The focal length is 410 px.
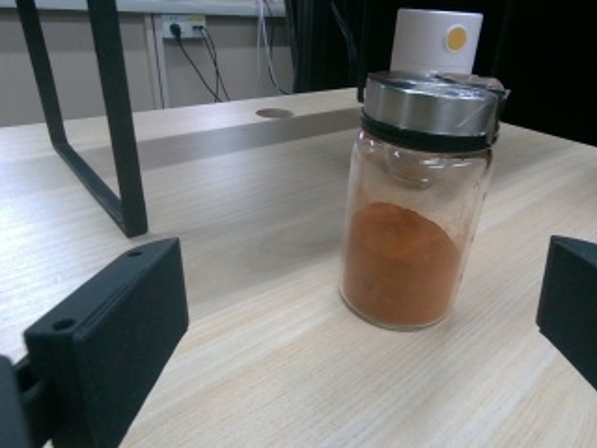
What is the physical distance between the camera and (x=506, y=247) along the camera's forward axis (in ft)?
1.007

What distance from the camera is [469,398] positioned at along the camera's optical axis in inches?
7.07

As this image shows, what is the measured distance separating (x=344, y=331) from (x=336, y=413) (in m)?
0.052

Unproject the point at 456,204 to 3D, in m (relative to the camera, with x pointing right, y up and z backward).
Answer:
(0.072, 0.009, -0.181)

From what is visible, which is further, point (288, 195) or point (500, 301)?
point (288, 195)

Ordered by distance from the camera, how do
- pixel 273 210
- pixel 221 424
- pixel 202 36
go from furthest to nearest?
pixel 202 36 > pixel 273 210 > pixel 221 424

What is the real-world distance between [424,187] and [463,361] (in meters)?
0.093

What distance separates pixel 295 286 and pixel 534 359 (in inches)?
5.44

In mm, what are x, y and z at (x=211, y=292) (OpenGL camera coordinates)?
(-51, -40, -244)

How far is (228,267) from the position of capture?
268 mm

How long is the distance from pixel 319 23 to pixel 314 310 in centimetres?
133.3

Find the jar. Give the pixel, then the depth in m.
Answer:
[418, 200], 0.180 m

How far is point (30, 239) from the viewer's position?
0.286m

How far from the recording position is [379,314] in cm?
21.4

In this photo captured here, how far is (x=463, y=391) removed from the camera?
0.601 feet

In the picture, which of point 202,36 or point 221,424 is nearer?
point 221,424

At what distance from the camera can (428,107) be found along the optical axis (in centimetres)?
16.4

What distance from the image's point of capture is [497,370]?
19.5 centimetres
